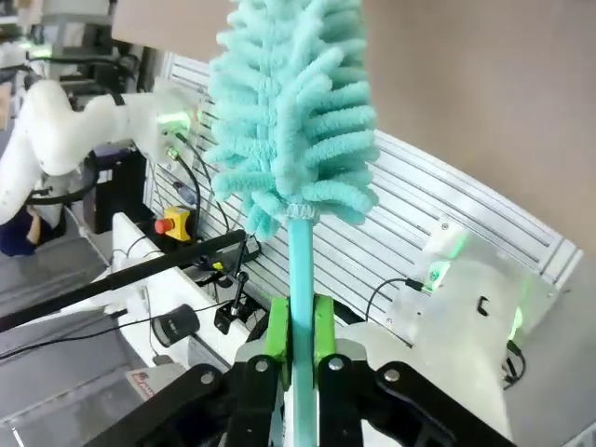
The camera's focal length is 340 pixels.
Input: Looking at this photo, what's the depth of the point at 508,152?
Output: Approx. 31.1 cm.
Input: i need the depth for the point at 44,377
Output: Approx. 227.1 cm.
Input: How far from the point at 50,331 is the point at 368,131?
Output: Approx. 364.8 cm.
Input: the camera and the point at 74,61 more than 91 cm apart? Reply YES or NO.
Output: YES.
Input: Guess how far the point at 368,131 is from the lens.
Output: Approx. 12.6 cm.
